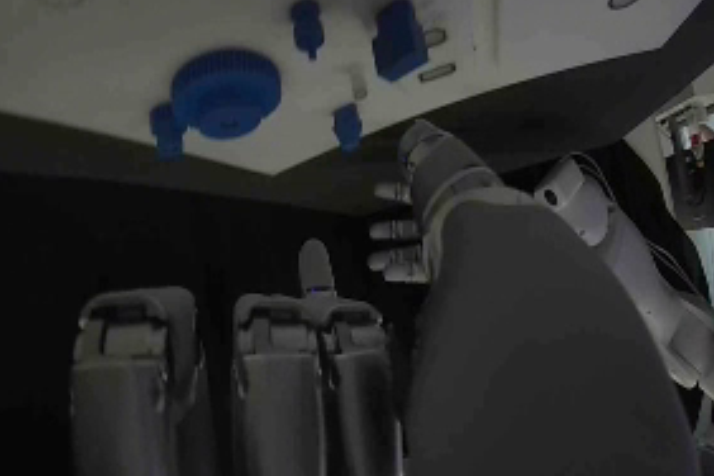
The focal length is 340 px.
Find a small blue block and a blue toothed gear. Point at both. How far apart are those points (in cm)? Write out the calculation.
Small blue block: at (398, 49), depth ≈ 13.8 cm
Blue toothed gear: at (229, 92), depth ≈ 15.1 cm
Offset across the image ≈ 8.7 cm
Depth offset = 15.1 - 13.8 = 1.3 cm
Straight-line distance = √(offset across the image² + depth offset²) = √(8.7² + 1.3²) = 8.8 cm
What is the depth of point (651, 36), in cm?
20.2
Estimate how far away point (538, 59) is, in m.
0.223
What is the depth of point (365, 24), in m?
0.148
